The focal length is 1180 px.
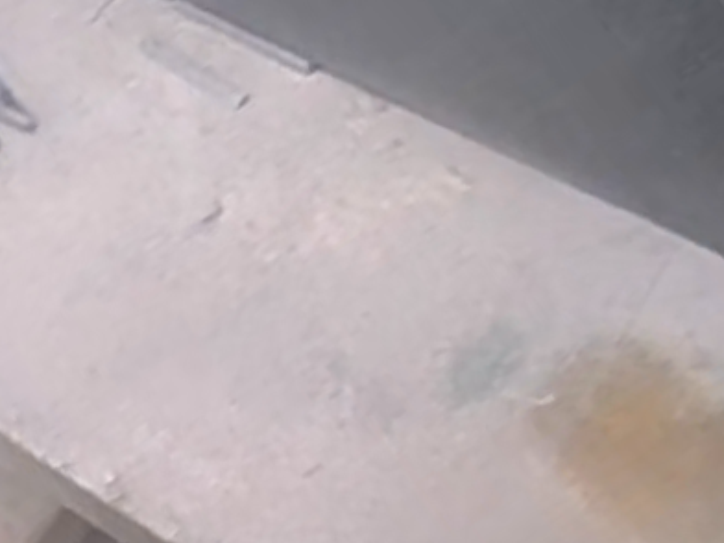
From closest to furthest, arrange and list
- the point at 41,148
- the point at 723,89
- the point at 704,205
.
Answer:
the point at 723,89
the point at 704,205
the point at 41,148

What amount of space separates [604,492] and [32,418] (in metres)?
0.42

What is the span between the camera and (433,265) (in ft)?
3.07

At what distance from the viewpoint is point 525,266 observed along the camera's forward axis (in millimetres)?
933

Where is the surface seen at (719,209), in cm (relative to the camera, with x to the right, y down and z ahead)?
(26.6, -4.6, 90.5)

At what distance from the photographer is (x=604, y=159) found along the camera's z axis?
0.93 meters

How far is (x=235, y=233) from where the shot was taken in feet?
3.14

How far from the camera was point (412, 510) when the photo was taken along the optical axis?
0.84 metres

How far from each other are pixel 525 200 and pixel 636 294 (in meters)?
0.12

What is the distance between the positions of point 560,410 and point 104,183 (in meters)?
0.42

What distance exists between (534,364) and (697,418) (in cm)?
12.1

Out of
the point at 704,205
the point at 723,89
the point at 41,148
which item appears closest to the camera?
the point at 723,89

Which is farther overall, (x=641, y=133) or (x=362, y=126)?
(x=362, y=126)

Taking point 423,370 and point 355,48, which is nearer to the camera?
point 423,370

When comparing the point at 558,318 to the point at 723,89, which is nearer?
the point at 723,89

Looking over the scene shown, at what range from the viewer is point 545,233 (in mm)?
945

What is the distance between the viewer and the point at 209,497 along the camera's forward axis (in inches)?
33.13

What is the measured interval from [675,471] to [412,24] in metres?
0.39

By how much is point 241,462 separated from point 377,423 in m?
0.10

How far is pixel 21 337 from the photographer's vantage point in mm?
914

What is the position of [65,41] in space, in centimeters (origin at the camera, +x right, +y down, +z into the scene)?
(-27.0, -20.9, 106.9)

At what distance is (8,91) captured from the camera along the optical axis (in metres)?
1.02

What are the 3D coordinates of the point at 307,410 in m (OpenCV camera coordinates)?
(-0.041, 0.104, 0.874)
